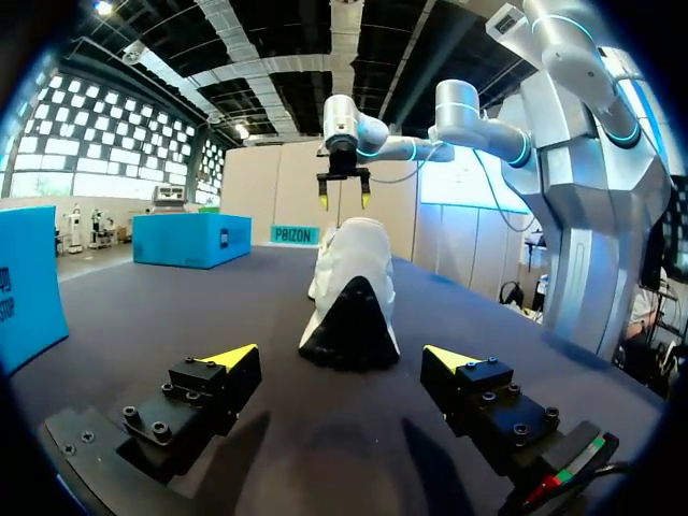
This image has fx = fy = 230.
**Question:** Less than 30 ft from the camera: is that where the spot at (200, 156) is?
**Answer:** yes

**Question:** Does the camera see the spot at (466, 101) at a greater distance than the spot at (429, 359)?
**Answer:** yes

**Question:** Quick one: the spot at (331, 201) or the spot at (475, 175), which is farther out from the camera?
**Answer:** spot at (331, 201)

